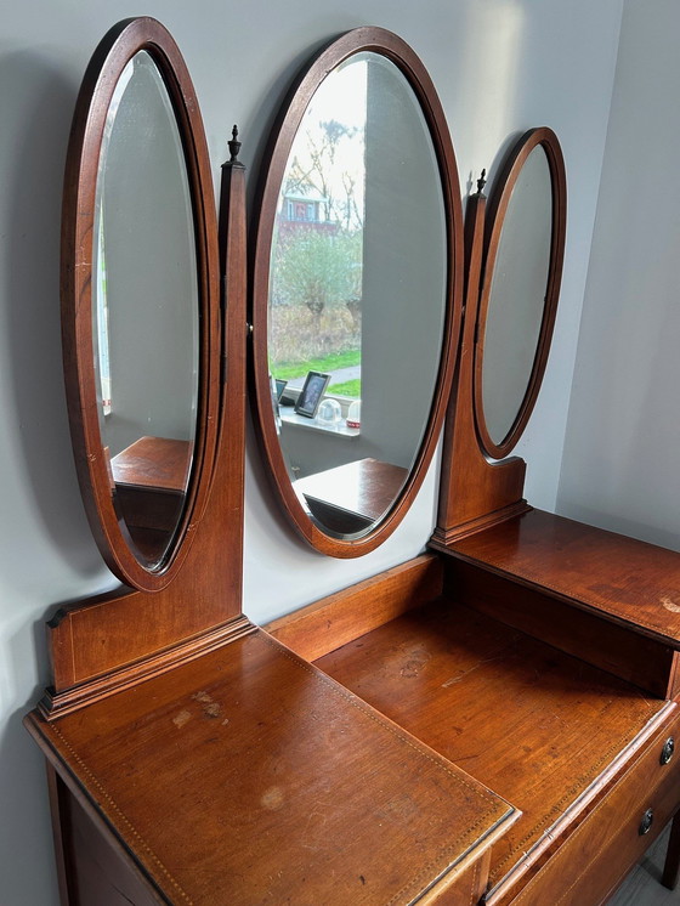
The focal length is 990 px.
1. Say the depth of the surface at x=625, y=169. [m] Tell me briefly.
1.70 m.
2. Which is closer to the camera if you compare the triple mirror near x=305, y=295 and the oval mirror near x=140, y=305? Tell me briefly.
Closer: the oval mirror
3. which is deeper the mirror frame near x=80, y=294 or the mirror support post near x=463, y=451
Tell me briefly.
The mirror support post lies farther out.
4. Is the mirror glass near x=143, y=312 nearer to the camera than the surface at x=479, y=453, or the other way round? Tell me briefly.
the mirror glass near x=143, y=312
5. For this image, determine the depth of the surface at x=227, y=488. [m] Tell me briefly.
Roughly 1.20 m from the viewpoint.
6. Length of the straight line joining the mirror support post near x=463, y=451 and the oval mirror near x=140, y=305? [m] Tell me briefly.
Close to 0.67 m.
